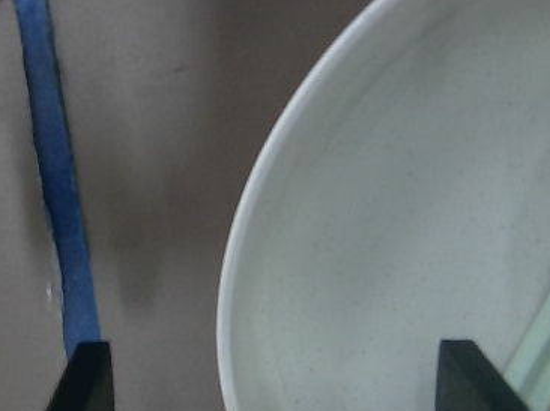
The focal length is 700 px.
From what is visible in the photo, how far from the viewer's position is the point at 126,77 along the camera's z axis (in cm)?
16.5

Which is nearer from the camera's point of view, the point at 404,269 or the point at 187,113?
the point at 187,113

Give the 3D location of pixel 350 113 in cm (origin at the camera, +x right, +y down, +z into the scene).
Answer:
(1.9, -2.3, 17.6)

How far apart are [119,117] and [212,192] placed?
0.030m

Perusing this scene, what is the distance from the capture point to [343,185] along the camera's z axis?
182 millimetres

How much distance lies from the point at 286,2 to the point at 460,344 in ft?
0.280

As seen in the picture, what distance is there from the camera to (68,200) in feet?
0.570

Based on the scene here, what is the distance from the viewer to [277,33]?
0.166 meters

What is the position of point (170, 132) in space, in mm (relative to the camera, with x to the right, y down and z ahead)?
(-26, -18, 171)

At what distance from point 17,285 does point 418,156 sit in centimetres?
10.9

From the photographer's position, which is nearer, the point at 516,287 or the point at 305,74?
the point at 305,74

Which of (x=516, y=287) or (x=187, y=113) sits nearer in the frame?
(x=187, y=113)

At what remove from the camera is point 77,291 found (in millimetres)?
183

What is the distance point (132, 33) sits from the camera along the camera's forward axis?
0.531 feet

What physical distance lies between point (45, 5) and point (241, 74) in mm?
48

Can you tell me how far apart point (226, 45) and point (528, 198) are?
0.090 meters

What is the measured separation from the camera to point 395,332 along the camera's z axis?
0.200 metres

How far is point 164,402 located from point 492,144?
0.372 feet

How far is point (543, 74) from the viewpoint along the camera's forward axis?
0.587 ft

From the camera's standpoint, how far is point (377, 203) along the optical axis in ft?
0.608

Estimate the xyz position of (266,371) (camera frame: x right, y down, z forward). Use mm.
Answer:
(-2, 46, 195)
